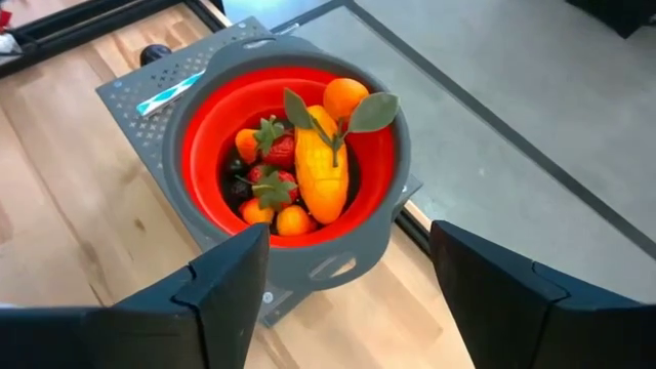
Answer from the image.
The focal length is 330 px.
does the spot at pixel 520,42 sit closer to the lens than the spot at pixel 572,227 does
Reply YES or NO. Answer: NO
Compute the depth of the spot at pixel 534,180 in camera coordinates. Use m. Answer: The z-distance from the camera to the spot at pixel 534,180 is 1.51 m.
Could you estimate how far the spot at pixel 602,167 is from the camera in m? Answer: From the look of it, the spot at pixel 602,167 is 1.57 m from the camera.
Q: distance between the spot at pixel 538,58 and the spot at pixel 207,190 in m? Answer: The straight-line distance between the spot at pixel 538,58 and the spot at pixel 207,190 is 2.16 m.
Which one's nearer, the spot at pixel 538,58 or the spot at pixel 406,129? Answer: Between the spot at pixel 538,58 and the spot at pixel 406,129, the one that comes first in depth is the spot at pixel 406,129.
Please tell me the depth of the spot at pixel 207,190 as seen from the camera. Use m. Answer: The distance between the lens and the spot at pixel 207,190 is 0.29 m.
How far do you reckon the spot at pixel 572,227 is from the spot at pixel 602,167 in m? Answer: The actual distance between the spot at pixel 572,227 and the spot at pixel 602,167 is close to 0.39 m.
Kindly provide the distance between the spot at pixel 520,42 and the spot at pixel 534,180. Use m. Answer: A straight line from the spot at pixel 520,42 to the spot at pixel 534,180 would be 0.91 m long.
